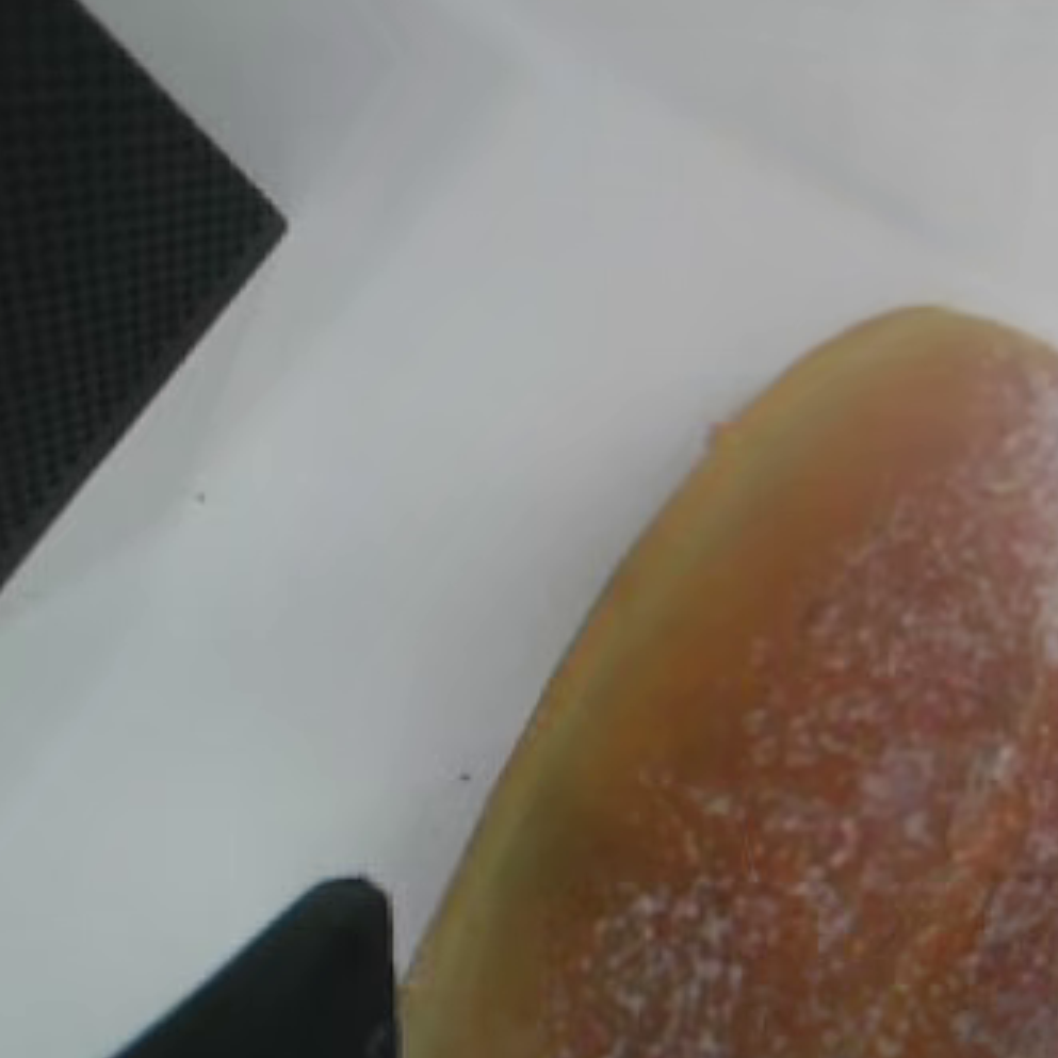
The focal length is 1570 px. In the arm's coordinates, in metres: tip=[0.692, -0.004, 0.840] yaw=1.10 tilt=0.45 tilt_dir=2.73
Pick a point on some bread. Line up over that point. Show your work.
Bread: pixel (839, 855)
Going straight down, the gripper lands at: (777, 958)
Offset right in the picture ≈ 0.006 m
Offset up in the picture ≈ 0.009 m
Picture right, in the arm's axes = (cos(yaw), sin(yaw)) = (cos(1.10), sin(1.10)) = (0.454, 0.891)
Picture up, in the arm's axes = (-sin(yaw), cos(yaw)) = (-0.891, 0.454)
Move = offset right * picture right + offset up * picture up = 0.006 * (0.454, 0.891) + 0.009 * (-0.891, 0.454) = (-0.005, 0.009) m
Target = tip + move = (0.692, -0.004) + (-0.005, 0.009) = (0.687, 0.005) m
Distance to move = sqrt((-0.005)^2 + 0.009^2) = 0.010 m
Already lined up (within 0.02 m)? 0.010 < 0.02, so yes
